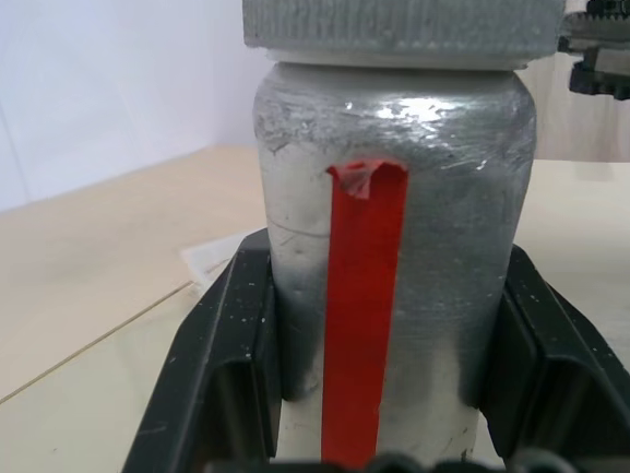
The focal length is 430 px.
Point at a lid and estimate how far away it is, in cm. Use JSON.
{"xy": [403, 16], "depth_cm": 5.3}
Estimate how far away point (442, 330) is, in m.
0.064
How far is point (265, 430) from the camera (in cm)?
6.4
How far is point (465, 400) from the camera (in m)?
0.073
